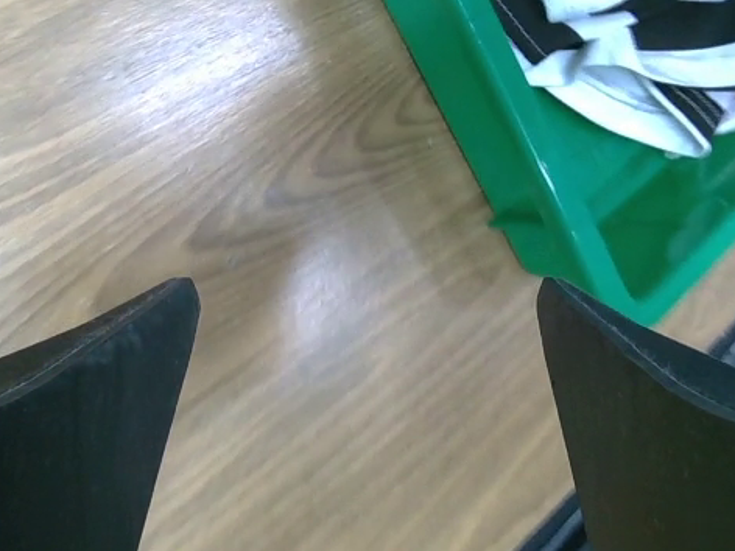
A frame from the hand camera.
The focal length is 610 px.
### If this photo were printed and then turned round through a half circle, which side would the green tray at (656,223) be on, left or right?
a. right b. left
b.

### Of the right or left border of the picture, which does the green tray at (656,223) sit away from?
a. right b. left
b.

